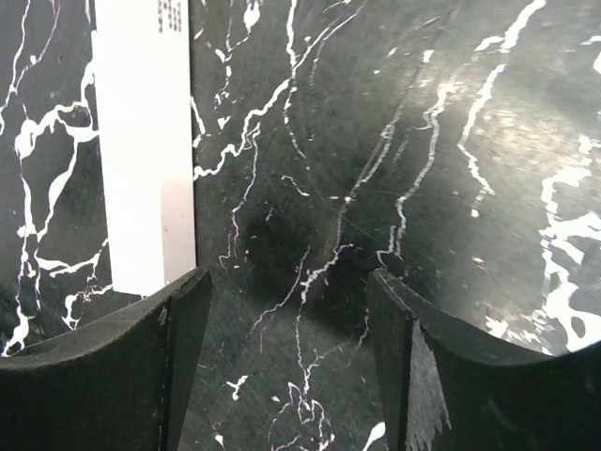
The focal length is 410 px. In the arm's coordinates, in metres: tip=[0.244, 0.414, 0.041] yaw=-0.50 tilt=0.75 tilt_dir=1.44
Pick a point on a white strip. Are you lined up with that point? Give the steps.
White strip: at (142, 77)
Where the gripper would land, going straight down: (306, 261)
Error right in the image ≈ -0.055 m
Error up in the image ≈ 0.073 m
Image right, in the arm's axes = (cos(yaw), sin(yaw)) = (cos(-0.50), sin(-0.50)) = (0.878, -0.479)
Image up, in the arm's axes = (-sin(yaw), cos(yaw)) = (0.479, 0.878)
Move = error right × image right + error up × image up = -0.055 × (0.878, -0.479) + 0.073 × (0.479, 0.878) = (-0.013, 0.090) m
New position = tip + move = (0.244, 0.414) + (-0.013, 0.090) = (0.231, 0.504) m
Length of the move = √((-0.013)² + 0.090²) = 0.091 m
Lined up (within 0.02 m)? 0.091 ≥ 0.02, so no
